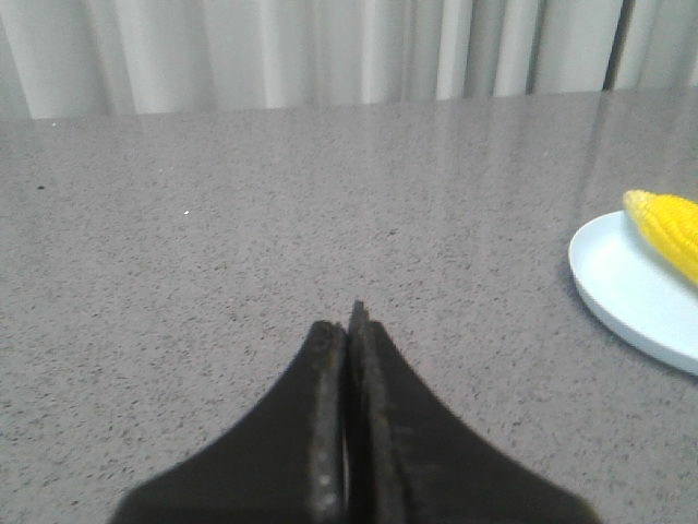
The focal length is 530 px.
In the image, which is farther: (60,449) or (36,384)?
(36,384)

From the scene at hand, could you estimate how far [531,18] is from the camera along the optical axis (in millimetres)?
720

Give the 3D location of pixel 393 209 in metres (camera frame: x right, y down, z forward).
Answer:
(0.040, -0.026, 0.491)

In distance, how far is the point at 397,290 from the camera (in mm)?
388

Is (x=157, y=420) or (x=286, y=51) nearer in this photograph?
(x=157, y=420)

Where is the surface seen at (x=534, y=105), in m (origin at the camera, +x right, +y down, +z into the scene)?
(0.251, -0.179, 0.730)

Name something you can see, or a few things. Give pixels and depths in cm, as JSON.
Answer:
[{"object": "plate", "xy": [627, 293], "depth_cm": 37.7}]

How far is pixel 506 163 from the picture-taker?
575 millimetres

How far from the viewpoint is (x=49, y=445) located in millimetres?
281

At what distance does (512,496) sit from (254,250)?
0.386 metres

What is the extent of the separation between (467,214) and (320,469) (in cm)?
43.1

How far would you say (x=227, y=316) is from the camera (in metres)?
0.366

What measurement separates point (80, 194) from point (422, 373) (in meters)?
0.386

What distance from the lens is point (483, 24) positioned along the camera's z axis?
729 mm

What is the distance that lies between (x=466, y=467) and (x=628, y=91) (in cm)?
84.0

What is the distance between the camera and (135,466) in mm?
269

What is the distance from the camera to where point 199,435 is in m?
0.285

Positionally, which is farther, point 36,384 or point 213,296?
point 213,296
